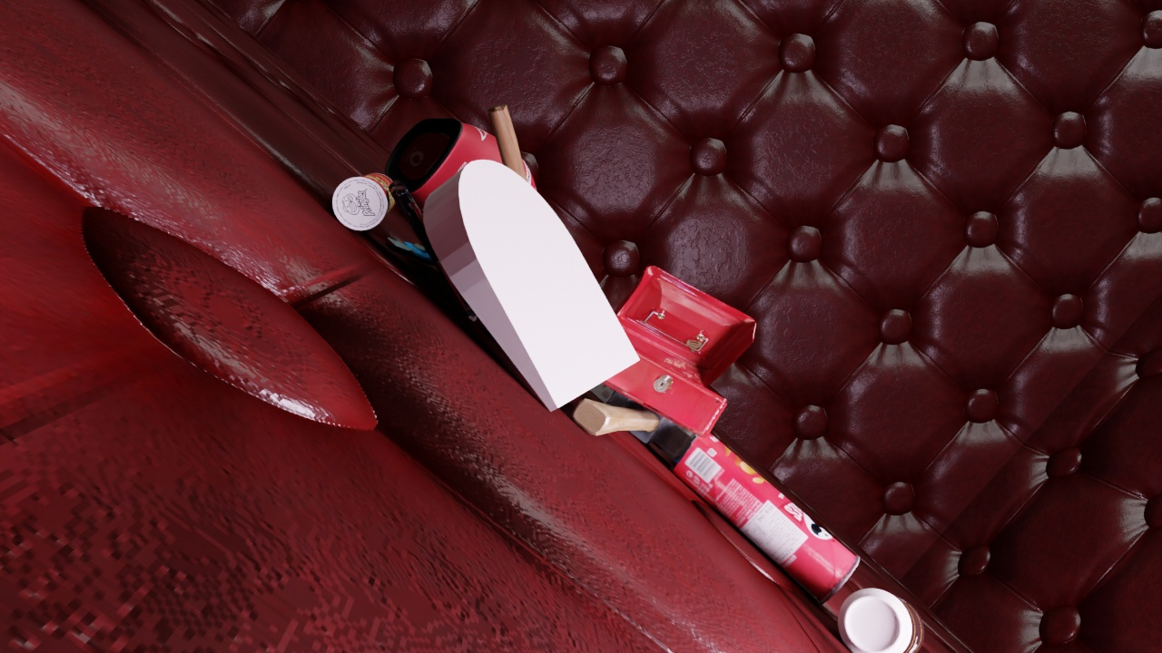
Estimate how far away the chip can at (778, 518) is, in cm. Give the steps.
Edge pixels: (688, 446), (844, 585)
Actual size across the view ≈ 25.0 cm
Apparent size = √((844 - 688)² + (585 - 446)²) = 209 px
Focal length ≈ 830 px
Distance from the camera = focal length · actual size / apparent size = 830 · 25.0 / 209 = 99.3 cm
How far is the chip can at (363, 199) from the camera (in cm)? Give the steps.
Edge pixels: (331, 202), (394, 202)
Actual size across the view ≈ 6.9 cm
Apparent size = 394 - 331 = 63 px
Distance from the camera = focal length · actual size / apparent size = 830 · 6.9 / 63 = 90.9 cm
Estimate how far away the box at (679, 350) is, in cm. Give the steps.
Edge pixels: (617, 311), (727, 369)
Actual size across the view ≈ 14.8 cm
Apparent size = √((727 - 617)² + (369 - 311)²) = 124 px
Distance from the camera = focal length · actual size / apparent size = 830 · 14.8 / 124 = 99.1 cm
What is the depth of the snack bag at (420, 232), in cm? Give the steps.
Edge pixels: (392, 181), (476, 320)
Actual size across the view ≈ 17.0 cm
Apparent size = √((476 - 392)² + (320 - 181)²) = 162 px
Distance from the camera = focal length · actual size / apparent size = 830 · 17.0 / 162 = 87.1 cm
